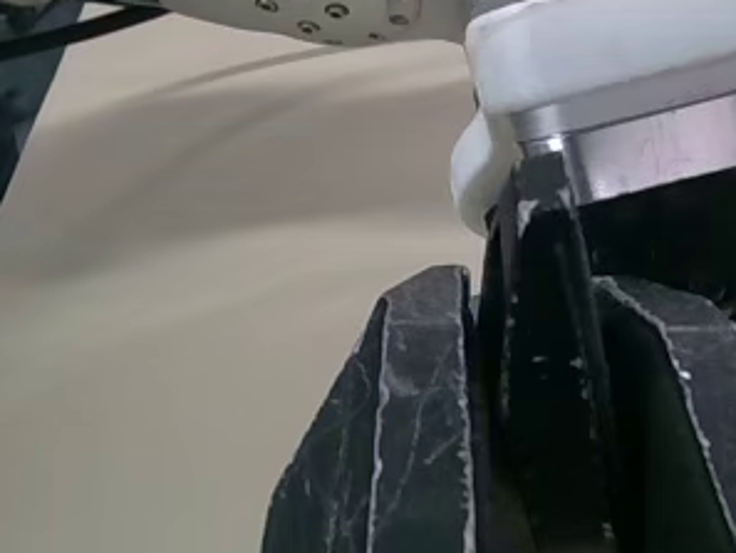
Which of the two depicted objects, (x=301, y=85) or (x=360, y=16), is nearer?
(x=360, y=16)

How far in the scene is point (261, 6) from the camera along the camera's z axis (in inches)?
9.04

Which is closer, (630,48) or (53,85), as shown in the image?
(630,48)

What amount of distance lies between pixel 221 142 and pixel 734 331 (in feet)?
0.761

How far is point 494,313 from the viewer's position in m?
0.081

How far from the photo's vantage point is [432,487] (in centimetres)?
6.4

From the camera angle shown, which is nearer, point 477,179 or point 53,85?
point 477,179

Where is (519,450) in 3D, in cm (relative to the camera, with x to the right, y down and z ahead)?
(1.2, 1.4, 7.8)

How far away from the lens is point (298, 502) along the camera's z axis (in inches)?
2.65

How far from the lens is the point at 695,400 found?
69mm

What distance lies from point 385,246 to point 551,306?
17.4 centimetres

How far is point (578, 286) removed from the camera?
0.075 m

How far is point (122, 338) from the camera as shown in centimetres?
25.0

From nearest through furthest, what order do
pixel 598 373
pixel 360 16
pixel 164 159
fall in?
pixel 598 373
pixel 360 16
pixel 164 159

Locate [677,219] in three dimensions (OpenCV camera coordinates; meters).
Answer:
(0.047, -0.008, 0.143)

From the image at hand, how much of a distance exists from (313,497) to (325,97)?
0.239 metres

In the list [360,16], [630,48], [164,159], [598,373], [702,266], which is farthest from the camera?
[164,159]

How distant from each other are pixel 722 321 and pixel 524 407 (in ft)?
0.062

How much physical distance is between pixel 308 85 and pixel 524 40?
0.635ft

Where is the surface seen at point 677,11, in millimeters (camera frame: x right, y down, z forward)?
(36, -31, 108)

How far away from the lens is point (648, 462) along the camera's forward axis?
0.249ft

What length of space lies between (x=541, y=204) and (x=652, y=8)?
0.048 meters

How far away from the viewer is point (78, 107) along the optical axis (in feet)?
1.071
